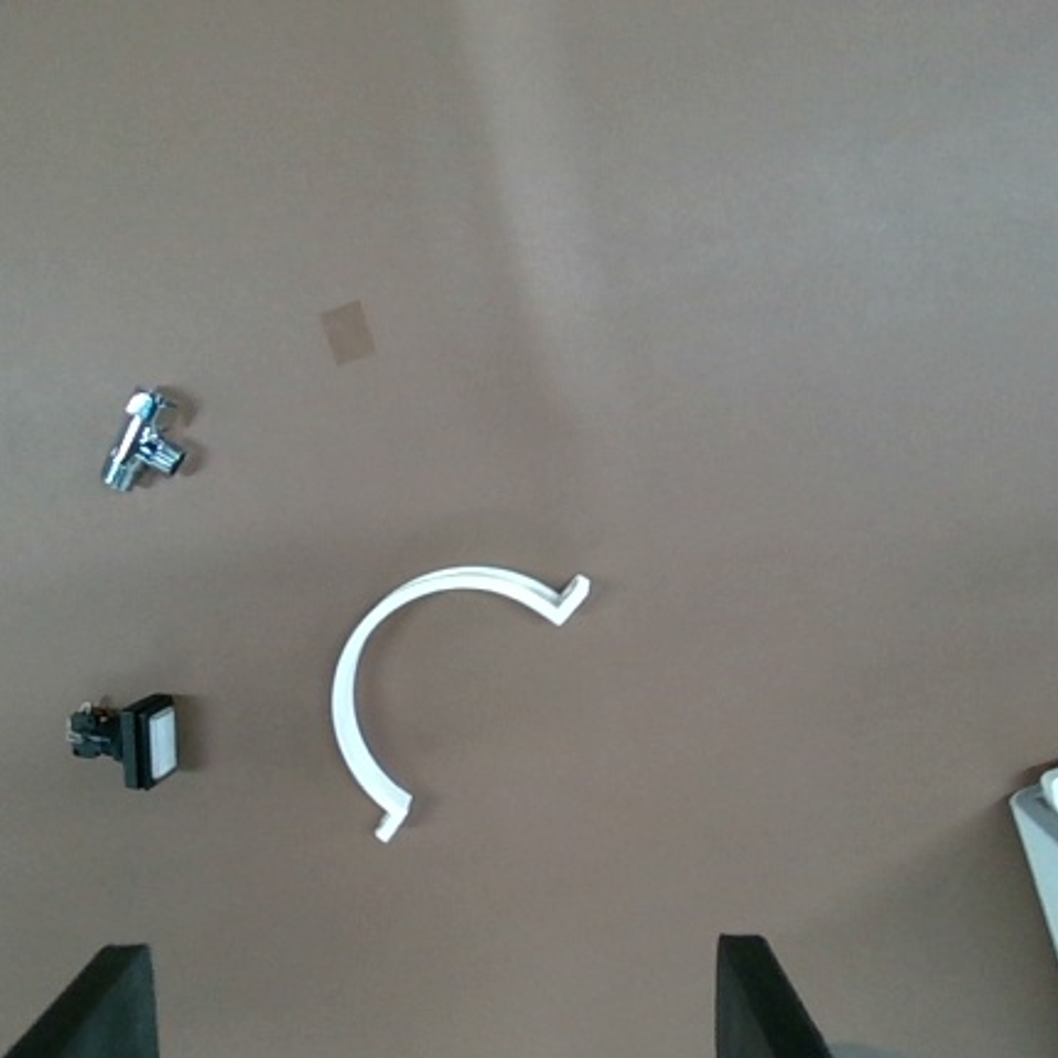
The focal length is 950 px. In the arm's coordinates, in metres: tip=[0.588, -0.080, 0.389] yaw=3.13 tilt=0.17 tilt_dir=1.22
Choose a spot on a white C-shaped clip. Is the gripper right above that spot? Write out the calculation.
White C-shaped clip: pixel (519, 587)
Spot straight below the gripper: (521, 539)
Offset right in the picture ~ -0.002 m
Offset up in the picture ~ -0.026 m
Picture right, in the arm's axes = (cos(yaw), sin(yaw)) = (cos(3.13), sin(3.13)) = (-1.000, 0.012)
Picture up, in the arm's axes = (-sin(yaw), cos(yaw)) = (-0.012, -1.000)
Move = offset right * picture right + offset up * picture up = -0.002 * (-1.000, 0.012) + (-0.026) * (-0.012, -1.000) = (0.002, 0.026) m
New position = tip + move = (0.588, -0.080) + (0.002, 0.026) = (0.590, -0.054) m
Length of the move = sqrt(0.002**2 + 0.026**2) = 0.026 m
Lined up (within 0.02 m)? 0.026 >= 0.02, so no
